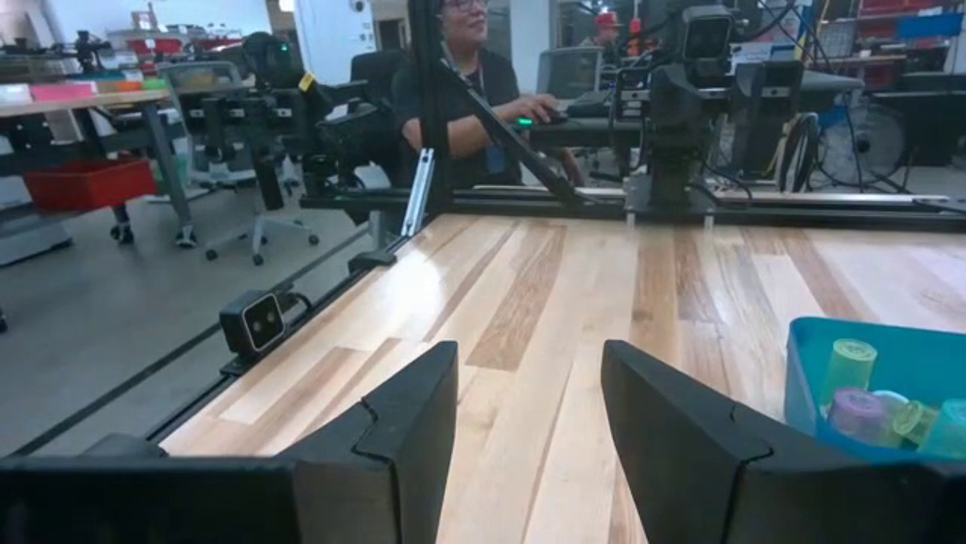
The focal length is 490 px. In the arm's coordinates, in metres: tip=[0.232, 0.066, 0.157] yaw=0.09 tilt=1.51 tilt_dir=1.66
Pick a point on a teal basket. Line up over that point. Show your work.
Teal basket: pixel (921, 363)
Spot straight below the gripper: below the picture
Gap right in the picture ≈ 0.266 m
Gap up in the picture ≈ 0.170 m
Picture right, in the arm's axes = (cos(yaw), sin(yaw)) = (cos(0.09), sin(0.09)) = (0.996, 0.090)
Picture up, in the arm's axes = (-sin(yaw), cos(yaw)) = (-0.090, 0.996)
Move = gap right × picture right + gap up × picture up = 0.266 × (0.996, 0.090) + 0.170 × (-0.090, 0.996) = (0.250, 0.193) m
Target = tip + move = (0.232, 0.066) + (0.250, 0.193) = (0.482, 0.259) m
Length of the move = √(0.250² + 0.193²) = 0.316 m
Lined up already (within 0.02 m)? 0.316 ≥ 0.02, so no
